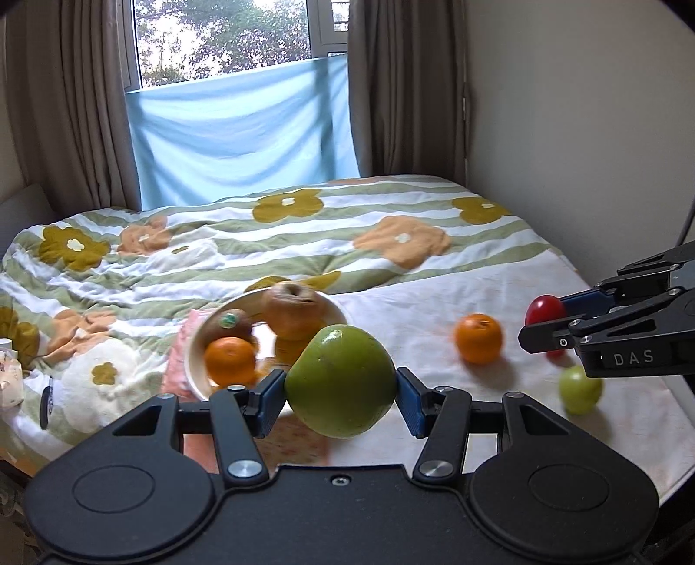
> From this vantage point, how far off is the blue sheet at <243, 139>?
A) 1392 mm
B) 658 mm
A
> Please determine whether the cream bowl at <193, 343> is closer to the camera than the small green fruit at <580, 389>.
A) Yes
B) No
B
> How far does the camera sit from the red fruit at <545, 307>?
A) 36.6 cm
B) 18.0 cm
B
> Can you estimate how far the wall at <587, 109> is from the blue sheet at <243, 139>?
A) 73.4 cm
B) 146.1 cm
B
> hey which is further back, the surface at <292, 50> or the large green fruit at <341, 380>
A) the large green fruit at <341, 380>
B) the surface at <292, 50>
B
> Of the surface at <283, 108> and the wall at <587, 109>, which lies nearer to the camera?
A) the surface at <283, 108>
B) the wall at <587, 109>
B
